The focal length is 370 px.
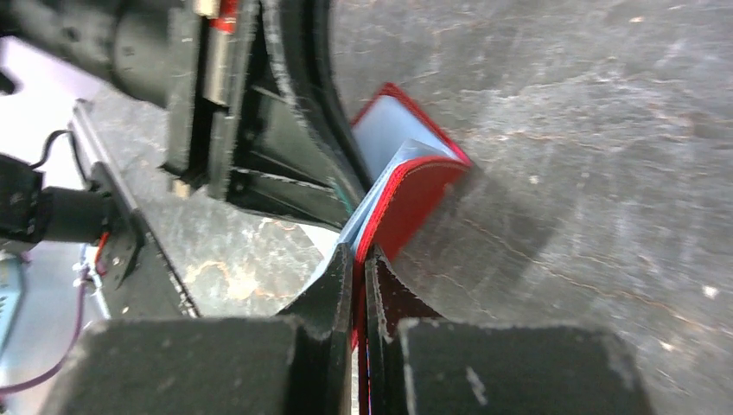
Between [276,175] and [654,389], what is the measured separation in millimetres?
171

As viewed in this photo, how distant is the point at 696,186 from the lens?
5.29 inches

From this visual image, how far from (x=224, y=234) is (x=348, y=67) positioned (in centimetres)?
17.0

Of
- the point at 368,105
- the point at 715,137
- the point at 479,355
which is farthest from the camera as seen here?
the point at 368,105

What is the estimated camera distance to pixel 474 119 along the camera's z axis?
7.48 inches

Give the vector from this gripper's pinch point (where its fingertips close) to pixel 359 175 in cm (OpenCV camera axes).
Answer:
(-0.1, -3.3, 3.5)

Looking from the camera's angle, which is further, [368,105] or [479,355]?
[368,105]

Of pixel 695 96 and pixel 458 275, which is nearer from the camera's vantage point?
pixel 695 96

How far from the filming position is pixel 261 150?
176 mm

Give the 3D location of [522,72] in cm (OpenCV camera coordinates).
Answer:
(7.6, -6.6, 17.8)

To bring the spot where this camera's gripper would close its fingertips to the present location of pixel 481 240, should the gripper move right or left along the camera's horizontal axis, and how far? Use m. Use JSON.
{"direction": "right", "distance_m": 0.058}

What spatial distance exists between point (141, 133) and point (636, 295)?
502mm

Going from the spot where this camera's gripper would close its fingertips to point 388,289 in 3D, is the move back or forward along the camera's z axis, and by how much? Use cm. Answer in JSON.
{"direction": "back", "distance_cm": 5.2}

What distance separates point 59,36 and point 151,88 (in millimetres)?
43

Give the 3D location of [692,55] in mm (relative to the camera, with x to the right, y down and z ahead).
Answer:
(124, -58, 140)

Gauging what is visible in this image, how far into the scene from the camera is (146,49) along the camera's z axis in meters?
0.149

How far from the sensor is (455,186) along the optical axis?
0.191 meters

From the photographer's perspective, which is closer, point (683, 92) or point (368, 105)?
point (683, 92)

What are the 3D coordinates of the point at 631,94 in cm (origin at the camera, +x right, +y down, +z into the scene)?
(10.8, -4.6, 15.0)

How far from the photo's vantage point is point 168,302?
1.156 feet

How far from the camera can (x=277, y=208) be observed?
0.187 meters

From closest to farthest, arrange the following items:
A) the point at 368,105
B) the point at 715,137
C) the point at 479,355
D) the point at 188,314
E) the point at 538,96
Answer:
the point at 479,355
the point at 715,137
the point at 538,96
the point at 368,105
the point at 188,314

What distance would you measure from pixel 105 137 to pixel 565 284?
0.605m

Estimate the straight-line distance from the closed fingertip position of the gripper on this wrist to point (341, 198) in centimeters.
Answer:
3.9

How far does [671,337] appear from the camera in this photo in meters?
0.133

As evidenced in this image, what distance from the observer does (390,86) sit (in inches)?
8.90

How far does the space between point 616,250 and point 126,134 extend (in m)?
0.538
